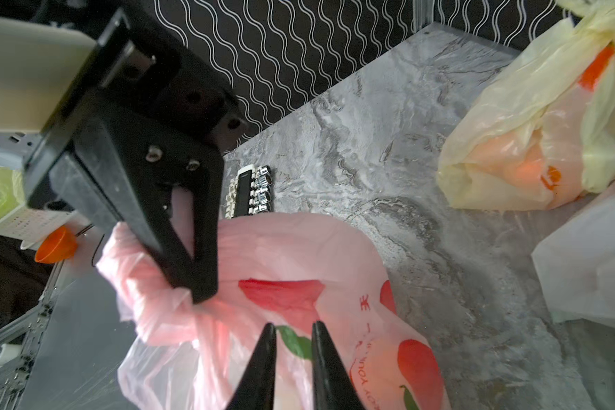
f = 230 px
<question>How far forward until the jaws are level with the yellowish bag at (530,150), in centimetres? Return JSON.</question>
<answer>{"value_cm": 20.1}</answer>
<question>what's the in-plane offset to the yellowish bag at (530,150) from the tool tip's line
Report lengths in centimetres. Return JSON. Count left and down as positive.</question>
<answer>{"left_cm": -26.6, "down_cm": -2.1}</answer>
